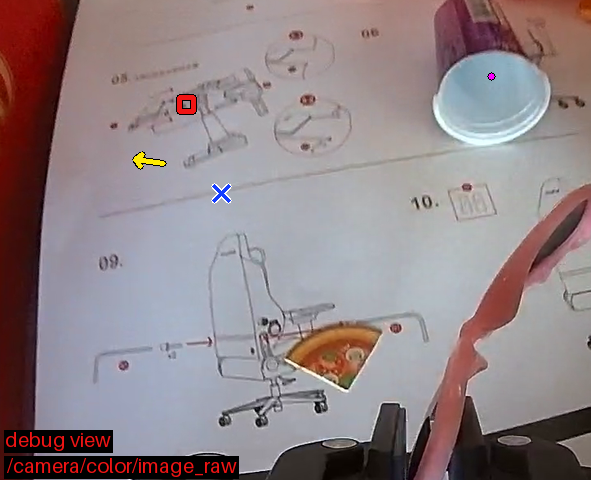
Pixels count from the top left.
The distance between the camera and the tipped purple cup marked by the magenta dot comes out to 0.242 m.
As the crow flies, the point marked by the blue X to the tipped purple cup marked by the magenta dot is 0.126 m.
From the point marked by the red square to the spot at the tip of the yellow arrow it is 0.039 m.
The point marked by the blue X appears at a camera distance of 0.271 m.
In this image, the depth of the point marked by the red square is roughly 0.304 m.
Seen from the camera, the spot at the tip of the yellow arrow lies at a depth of 0.290 m.
